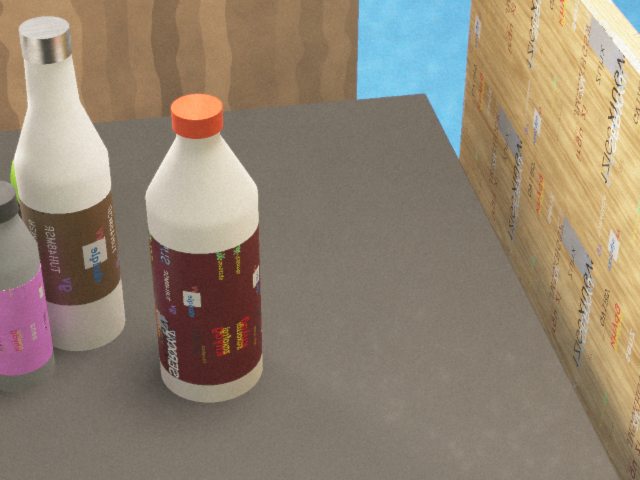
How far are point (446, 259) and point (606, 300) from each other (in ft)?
0.44

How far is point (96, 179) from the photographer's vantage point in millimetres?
844

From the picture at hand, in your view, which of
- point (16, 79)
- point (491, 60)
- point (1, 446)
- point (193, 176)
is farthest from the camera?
point (16, 79)

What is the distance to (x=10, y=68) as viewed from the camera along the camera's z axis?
1480mm

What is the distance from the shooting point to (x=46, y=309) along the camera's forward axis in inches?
34.15

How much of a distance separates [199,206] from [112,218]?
0.11 m

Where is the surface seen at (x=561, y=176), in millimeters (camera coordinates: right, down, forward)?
(179, -47, 985)

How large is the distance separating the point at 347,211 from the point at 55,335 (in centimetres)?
26.3

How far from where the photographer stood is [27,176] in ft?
2.74

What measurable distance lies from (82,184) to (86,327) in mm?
114

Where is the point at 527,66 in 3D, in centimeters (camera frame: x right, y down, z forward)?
(16.2, -13.6, 103.6)

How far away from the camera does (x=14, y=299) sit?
0.83 meters

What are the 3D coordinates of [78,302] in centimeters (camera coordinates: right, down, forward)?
(-16.2, 4.2, 88.7)

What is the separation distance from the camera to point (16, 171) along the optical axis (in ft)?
2.77

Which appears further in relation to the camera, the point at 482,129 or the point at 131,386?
the point at 482,129

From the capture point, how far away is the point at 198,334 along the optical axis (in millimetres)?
836

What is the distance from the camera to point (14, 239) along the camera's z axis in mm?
819

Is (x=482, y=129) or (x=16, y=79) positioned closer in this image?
(x=482, y=129)

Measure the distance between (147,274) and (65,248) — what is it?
0.423ft

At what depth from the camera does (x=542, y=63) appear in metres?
1.00

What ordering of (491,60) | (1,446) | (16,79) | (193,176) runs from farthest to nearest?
(16,79) → (491,60) → (1,446) → (193,176)

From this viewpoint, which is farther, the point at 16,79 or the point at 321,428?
the point at 16,79

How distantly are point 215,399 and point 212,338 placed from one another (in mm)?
52
